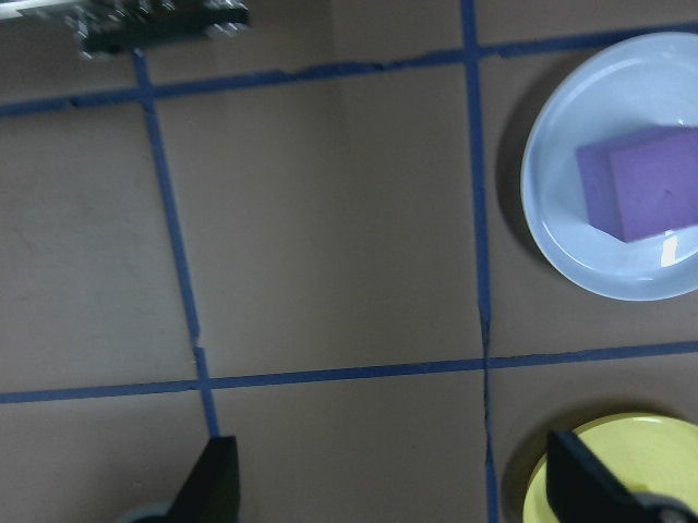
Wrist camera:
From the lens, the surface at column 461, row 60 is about 363 mm away.
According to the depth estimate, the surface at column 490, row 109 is 371 mm from the camera.
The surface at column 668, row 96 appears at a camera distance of 362 mm.
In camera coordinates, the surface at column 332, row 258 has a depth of 405 mm.
